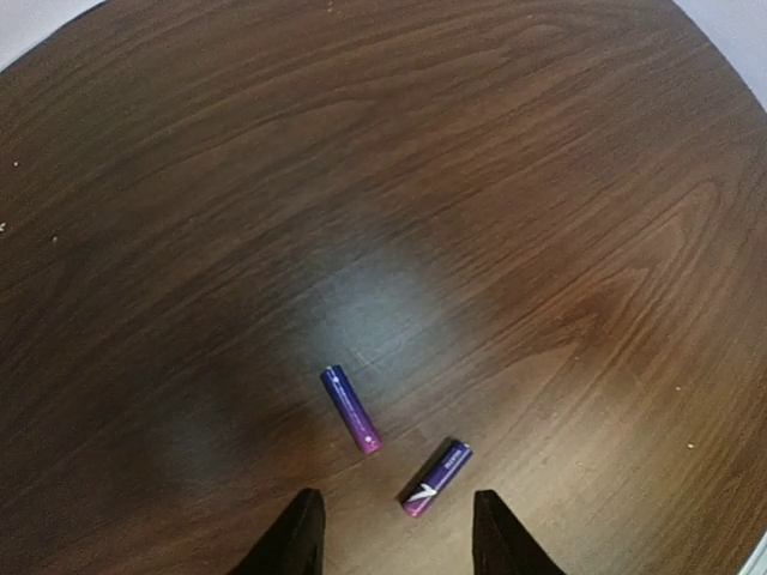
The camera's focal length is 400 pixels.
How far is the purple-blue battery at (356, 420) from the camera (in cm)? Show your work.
Actual span ≈ 4.3 cm
Endpoints: (328, 368), (372, 450)
Span in pixels = √((372 - 328)² + (450 - 368)²) = 93 px
Distance from the camera = focal length · actual span / span in pixels = 400 · 4.3 / 93 = 18.5 cm
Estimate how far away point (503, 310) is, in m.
0.21
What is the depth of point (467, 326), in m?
0.20
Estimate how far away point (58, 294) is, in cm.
17.5
